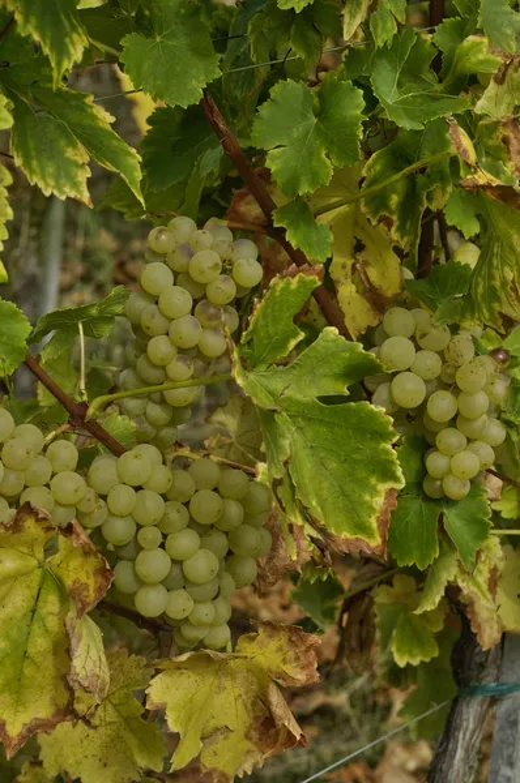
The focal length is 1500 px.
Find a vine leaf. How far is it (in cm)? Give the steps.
Pixel: (314, 420)
Opposite edges: (267, 292), (374, 543)
Size in the image = sqrt((374 - 267)^2 + (543 - 292)^2) = 273 px
True size ≈ 12.2 cm
Distance = focal length * true size / size in the image = 1500 * 12.2 / 273 = 67.0 cm
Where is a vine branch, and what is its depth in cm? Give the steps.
Pixel: (268, 206)
Opposite edges: (205, 92), (346, 337)
Size in the image = sqrt((346 - 205)^2 + (337 - 92)^2) = 283 px
True size ≈ 14.3 cm
Distance = focal length * true size / size in the image = 1500 * 14.3 / 283 = 75.8 cm
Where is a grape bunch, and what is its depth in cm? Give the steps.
Pixel: (182, 319)
Opposite edges: (143, 439), (213, 222)
Size in the image = sqrt((213 - 143)^2 + (439 - 222)^2) = 228 px
True size ≈ 10.6 cm
Distance = focal length * true size / size in the image = 1500 * 10.6 / 228 = 69.7 cm
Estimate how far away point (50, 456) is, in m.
0.67
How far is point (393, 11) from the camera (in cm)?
71.3
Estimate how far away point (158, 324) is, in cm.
68.9
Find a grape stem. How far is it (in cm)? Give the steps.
Pixel: (153, 389)
Opposite edges: (89, 406), (230, 375)
Size in the image = sqrt((230 - 89)^2 + (406 - 375)^2) = 144 px
True size ≈ 6.6 cm
Distance = focal length * true size / size in the image = 1500 * 6.6 / 144 = 68.8 cm
